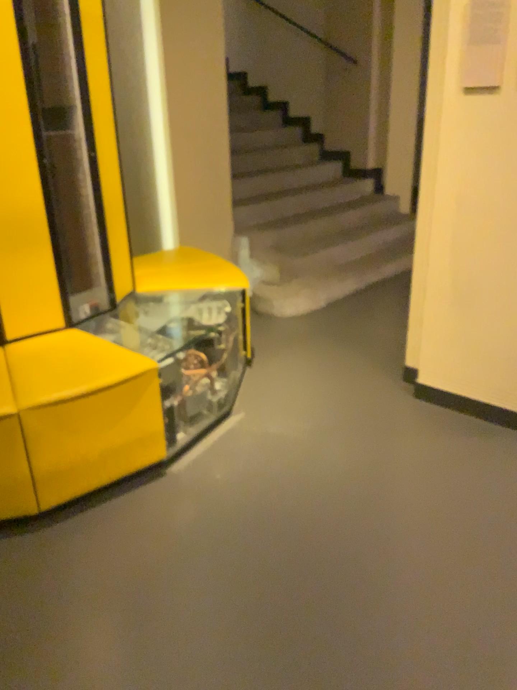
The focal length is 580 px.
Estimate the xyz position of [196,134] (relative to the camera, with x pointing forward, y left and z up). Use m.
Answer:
(3.87, 0.41, 1.35)

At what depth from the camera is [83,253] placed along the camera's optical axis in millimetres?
2555

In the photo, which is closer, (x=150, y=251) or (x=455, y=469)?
(x=455, y=469)

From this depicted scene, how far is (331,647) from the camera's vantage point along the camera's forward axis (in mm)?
1589

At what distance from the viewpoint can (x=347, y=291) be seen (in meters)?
4.34

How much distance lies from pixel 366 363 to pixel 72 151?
1.87m

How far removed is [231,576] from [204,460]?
66cm

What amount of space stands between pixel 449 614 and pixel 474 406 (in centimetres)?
118

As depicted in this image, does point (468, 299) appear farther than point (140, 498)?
Yes

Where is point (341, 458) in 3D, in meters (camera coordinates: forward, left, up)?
(2.42, -0.35, -0.50)

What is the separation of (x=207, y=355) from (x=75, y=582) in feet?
4.01

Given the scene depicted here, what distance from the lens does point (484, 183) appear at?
7.62 ft

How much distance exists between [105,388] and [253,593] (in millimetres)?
833

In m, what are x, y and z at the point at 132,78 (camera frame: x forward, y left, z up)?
(3.64, 0.79, 1.62)

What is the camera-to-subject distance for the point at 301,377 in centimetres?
312

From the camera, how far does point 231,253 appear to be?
4.15 m

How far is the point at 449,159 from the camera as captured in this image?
2387 millimetres

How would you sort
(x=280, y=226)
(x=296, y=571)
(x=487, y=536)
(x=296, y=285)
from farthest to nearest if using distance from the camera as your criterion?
(x=280, y=226) → (x=296, y=285) → (x=487, y=536) → (x=296, y=571)

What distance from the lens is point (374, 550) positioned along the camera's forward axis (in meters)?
1.92

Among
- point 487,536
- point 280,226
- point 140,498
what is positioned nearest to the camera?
point 487,536

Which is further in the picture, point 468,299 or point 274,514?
point 468,299

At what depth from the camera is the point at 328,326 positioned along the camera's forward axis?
3.79 m

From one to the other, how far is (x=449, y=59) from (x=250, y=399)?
1.73 meters
